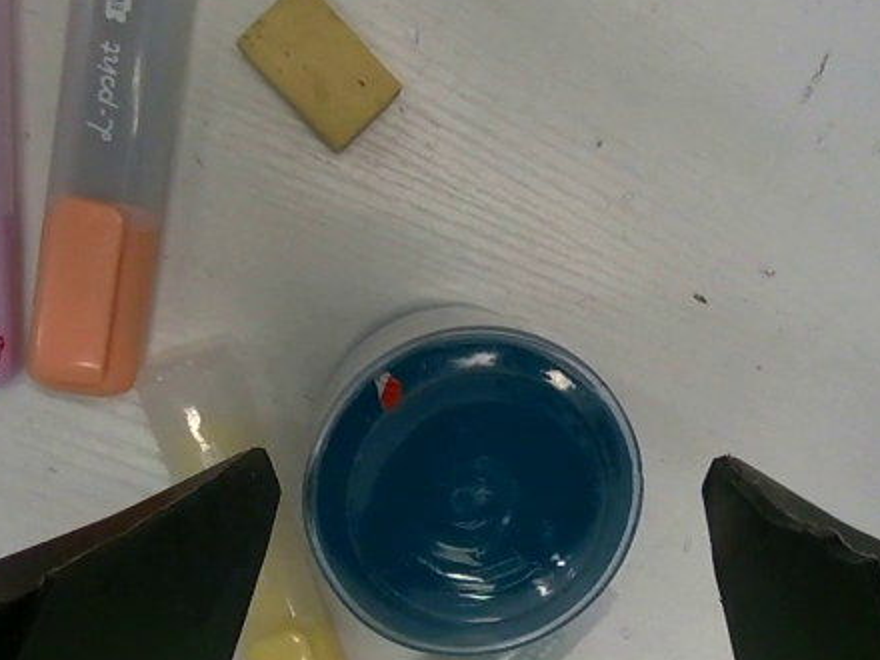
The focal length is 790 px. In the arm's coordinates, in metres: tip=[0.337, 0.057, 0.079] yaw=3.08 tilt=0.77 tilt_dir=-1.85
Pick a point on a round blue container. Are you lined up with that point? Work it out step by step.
Round blue container: pixel (473, 493)
Spot straight below the gripper: (487, 472)
Gap right in the picture ≈ -0.004 m
Gap up in the picture ≈ -0.004 m
Picture right, in the arm's axes = (cos(yaw), sin(yaw)) = (cos(3.08), sin(3.08)) = (-0.998, 0.062)
Picture up, in the arm's axes = (-sin(yaw), cos(yaw)) = (-0.062, -0.998)
Move = gap right × picture right + gap up × picture up = -0.004 × (-0.998, 0.062) + (-0.004) × (-0.062, -0.998) = (0.004, 0.004) m
New position = tip + move = (0.337, 0.057) + (0.004, 0.004) = (0.341, 0.061) m
Distance to move = √(0.004² + 0.004²) = 0.006 m
Lined up (within 0.02 m)? 0.006 < 0.02, so yes
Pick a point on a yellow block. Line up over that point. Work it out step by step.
Yellow block: pixel (301, 45)
Spot straight below the gripper: (487, 472)
Gap right in the picture ≈ -0.036 m
Gap up in the picture ≈ 0.089 m
Picture right, in the arm's axes = (cos(yaw), sin(yaw)) = (cos(3.08), sin(3.08)) = (-0.998, 0.062)
Picture up, in the arm's axes = (-sin(yaw), cos(yaw)) = (-0.062, -0.998)
Move = gap right × picture right + gap up × picture up = -0.036 × (-0.998, 0.062) + 0.089 × (-0.062, -0.998) = (0.030, -0.091) m
New position = tip + move = (0.337, 0.057) + (0.030, -0.091) = (0.367, -0.034) m
Distance to move = √(0.030² + (-0.091)²) = 0.096 m
Lined up already (within 0.02 m)? 0.096 ≥ 0.02, so no
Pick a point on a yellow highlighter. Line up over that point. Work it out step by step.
Yellow highlighter: pixel (197, 403)
Spot straight below the gripper: (487, 472)
Gap right in the picture ≈ -0.064 m
Gap up in the picture ≈ 0.004 m
Picture right, in the arm's axes = (cos(yaw), sin(yaw)) = (cos(3.08), sin(3.08)) = (-0.998, 0.062)
Picture up, in the arm's axes = (-sin(yaw), cos(yaw)) = (-0.062, -0.998)
Move = gap right × picture right + gap up × picture up = -0.064 × (-0.998, 0.062) + 0.004 × (-0.062, -0.998) = (0.064, -0.008) m
New position = tip + move = (0.337, 0.057) + (0.064, -0.008) = (0.401, 0.049) m
Distance to move = √(0.064² + (-0.008)²) = 0.064 m
Lined up already (within 0.02 m)? 0.064 ≥ 0.02, so no
